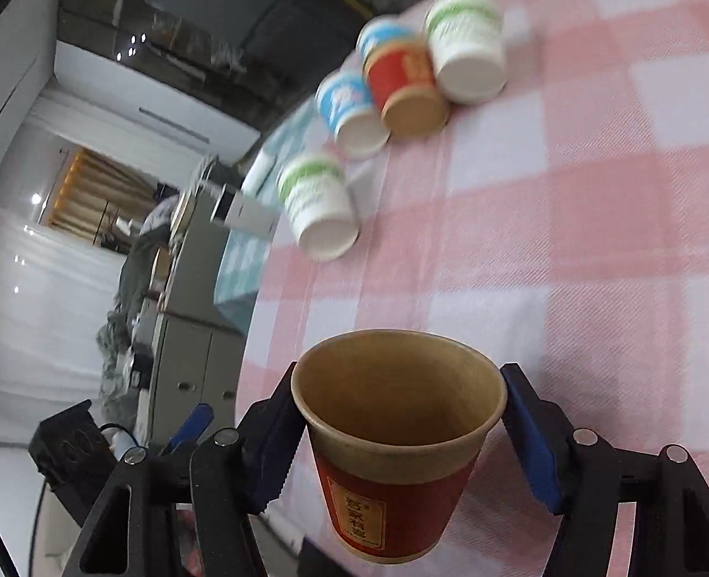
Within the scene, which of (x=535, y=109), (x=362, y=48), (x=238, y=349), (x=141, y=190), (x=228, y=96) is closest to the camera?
(x=535, y=109)

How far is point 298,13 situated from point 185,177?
79.75 inches

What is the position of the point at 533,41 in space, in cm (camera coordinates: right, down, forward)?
(14.3, -21.4, 20.1)

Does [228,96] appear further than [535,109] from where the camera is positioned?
Yes

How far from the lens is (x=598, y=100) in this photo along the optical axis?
14.8 centimetres

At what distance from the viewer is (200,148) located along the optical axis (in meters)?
2.82

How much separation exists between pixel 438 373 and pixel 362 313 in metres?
0.14

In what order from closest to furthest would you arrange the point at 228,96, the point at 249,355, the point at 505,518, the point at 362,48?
the point at 505,518, the point at 362,48, the point at 249,355, the point at 228,96

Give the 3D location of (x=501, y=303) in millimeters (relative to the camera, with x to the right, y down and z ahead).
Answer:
(80, 8, 173)

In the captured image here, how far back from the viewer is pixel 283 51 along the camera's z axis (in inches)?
64.24

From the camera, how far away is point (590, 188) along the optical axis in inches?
5.72

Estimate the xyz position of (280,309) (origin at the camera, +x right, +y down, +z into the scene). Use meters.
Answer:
(-0.084, 0.024, 0.379)

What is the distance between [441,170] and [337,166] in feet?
0.36

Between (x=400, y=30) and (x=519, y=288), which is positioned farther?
(x=400, y=30)

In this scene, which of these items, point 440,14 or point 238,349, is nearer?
point 440,14

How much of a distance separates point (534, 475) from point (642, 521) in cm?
3.5

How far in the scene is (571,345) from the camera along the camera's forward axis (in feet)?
0.44

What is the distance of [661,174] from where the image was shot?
0.11 metres

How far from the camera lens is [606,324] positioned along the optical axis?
0.407 feet

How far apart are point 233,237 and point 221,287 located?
0.528 feet

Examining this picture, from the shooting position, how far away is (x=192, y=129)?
256.9cm

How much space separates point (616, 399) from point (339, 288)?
23.3 centimetres

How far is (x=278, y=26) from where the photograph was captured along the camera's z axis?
56.86 inches
